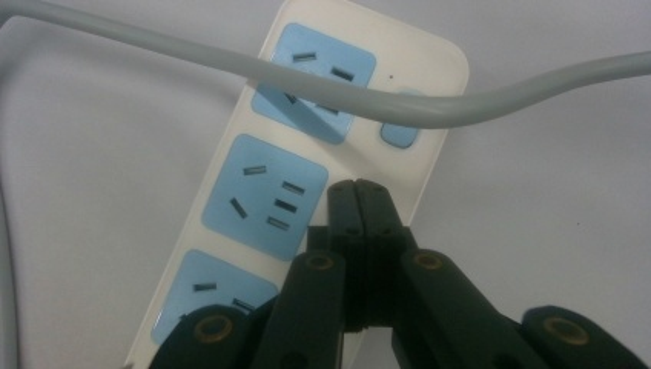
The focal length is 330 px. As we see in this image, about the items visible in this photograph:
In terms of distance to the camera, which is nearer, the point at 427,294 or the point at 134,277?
the point at 427,294

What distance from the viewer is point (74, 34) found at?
144 millimetres

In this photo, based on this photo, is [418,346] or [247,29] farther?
[247,29]

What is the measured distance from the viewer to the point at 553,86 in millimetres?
90

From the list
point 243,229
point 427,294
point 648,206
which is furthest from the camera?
point 648,206

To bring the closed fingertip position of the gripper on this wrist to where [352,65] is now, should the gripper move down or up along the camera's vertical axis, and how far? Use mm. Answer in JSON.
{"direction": "up", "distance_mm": 47}

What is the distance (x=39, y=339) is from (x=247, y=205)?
0.114m

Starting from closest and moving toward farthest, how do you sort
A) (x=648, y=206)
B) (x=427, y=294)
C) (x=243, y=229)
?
(x=427, y=294) → (x=243, y=229) → (x=648, y=206)

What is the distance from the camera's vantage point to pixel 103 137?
143 millimetres

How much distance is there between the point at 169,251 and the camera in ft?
0.461

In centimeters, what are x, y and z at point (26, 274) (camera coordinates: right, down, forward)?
(-12.7, 3.8, 14.1)

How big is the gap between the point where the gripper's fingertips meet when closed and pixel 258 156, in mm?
35

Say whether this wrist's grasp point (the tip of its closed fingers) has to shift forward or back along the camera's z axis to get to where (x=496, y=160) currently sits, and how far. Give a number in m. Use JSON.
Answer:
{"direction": "forward", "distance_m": 0.028}

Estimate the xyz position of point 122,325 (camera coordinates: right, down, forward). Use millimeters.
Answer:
(-86, 59, 140)

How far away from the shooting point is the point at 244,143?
11.3 centimetres

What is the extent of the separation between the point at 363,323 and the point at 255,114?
7.4 cm

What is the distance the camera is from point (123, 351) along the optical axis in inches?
5.48

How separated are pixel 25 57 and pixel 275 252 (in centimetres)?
14.2

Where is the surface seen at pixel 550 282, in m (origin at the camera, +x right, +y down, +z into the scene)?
(0.095, 0.041, 0.139)

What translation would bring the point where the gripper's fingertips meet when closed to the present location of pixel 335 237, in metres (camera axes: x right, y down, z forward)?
(-0.006, 0.005, -0.037)

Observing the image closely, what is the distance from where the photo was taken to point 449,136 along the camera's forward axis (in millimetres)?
141

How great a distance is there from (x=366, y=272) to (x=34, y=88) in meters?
0.163

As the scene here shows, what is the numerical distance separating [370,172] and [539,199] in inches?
3.19

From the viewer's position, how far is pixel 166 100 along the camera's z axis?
5.62 inches

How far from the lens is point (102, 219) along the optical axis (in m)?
0.141

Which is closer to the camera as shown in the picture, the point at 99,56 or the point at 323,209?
the point at 323,209

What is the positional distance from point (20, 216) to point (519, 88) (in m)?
0.192
